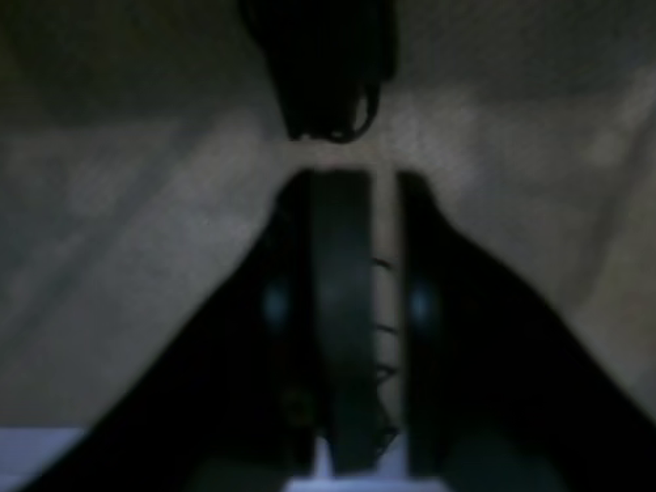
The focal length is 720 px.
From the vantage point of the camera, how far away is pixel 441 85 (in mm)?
628

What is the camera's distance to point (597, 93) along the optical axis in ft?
2.024

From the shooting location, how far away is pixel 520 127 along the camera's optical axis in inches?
25.58

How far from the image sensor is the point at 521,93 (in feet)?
2.054

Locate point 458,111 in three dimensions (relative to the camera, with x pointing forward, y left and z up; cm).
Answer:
(64.6, -12.0, 12.0)

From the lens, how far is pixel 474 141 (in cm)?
66.7

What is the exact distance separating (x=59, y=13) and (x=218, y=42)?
0.124 m

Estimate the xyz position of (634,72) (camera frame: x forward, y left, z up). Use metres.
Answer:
(0.599, -0.261, 0.147)

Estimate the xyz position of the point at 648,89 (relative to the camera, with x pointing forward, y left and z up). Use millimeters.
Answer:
(609, -279, 135)

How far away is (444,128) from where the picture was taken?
0.661 m

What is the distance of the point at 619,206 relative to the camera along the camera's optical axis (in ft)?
2.297

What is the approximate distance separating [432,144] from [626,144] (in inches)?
7.03

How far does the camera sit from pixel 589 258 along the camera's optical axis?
753 mm

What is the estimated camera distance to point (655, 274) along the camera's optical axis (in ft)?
2.488
